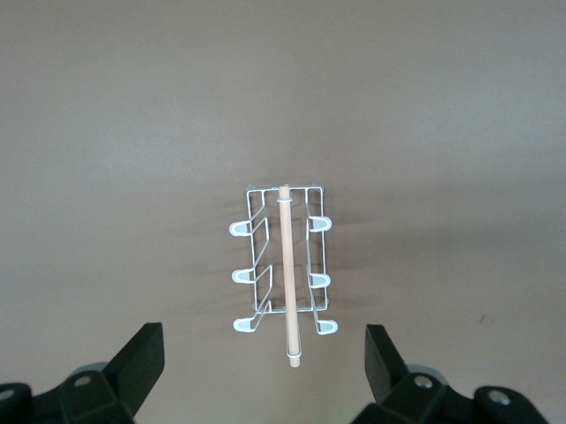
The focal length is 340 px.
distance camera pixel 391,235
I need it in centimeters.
62 cm
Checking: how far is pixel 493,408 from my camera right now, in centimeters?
9 cm
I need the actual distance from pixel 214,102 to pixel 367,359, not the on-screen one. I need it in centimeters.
53 cm
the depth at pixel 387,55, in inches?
23 in
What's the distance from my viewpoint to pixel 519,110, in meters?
0.59 m
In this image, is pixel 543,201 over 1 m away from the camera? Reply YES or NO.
NO
